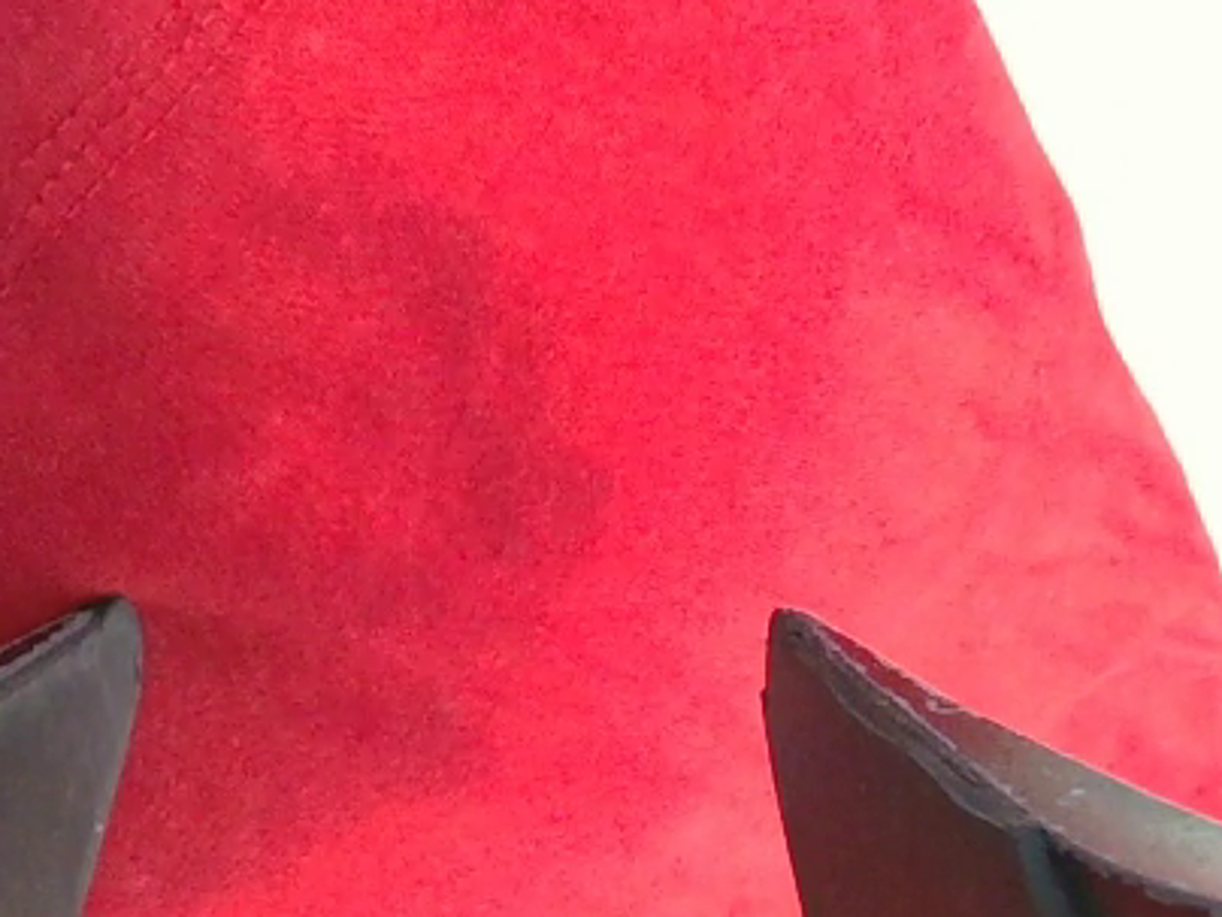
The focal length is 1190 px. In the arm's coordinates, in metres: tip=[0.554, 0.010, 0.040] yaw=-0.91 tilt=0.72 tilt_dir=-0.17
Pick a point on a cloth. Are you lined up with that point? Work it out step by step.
Cloth: at (449, 225)
Where the gripper would land, going straight down: (384, 579)
Offset right in the image ~ 0.010 m
Offset up in the image ~ 0.047 m
Image right, in the arm's axes = (cos(yaw), sin(yaw)) = (cos(-0.91), sin(-0.91)) = (0.614, -0.790)
Image up, in the arm's axes = (-sin(yaw), cos(yaw)) = (0.790, 0.614)
Move = offset right * image right + offset up * image up = 0.010 * (0.614, -0.790) + 0.047 * (0.790, 0.614) = (0.043, 0.021) m
Target = tip + move = (0.554, 0.010) + (0.043, 0.021) = (0.597, 0.031) m
Length of the move = sqrt(0.043**2 + 0.021**2) = 0.048 m
Lined up (within 0.02 m)? 0.048 >= 0.02, so no
